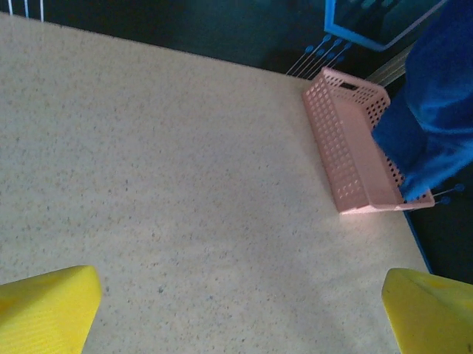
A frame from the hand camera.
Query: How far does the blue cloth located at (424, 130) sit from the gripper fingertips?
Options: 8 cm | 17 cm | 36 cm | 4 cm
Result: 36 cm
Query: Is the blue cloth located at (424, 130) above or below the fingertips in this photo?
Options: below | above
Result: above
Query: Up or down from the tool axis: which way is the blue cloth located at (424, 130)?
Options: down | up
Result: down
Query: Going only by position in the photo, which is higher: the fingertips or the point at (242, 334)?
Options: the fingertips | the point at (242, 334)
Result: the fingertips
